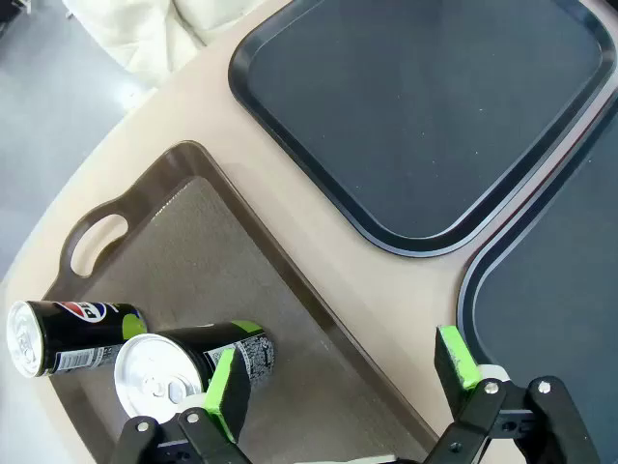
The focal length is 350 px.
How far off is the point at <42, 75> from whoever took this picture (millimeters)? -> 1182 mm.
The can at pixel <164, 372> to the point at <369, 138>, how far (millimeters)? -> 213 mm.
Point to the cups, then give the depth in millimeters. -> Not visible.
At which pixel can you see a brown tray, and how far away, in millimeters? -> <193, 242>, 275 mm
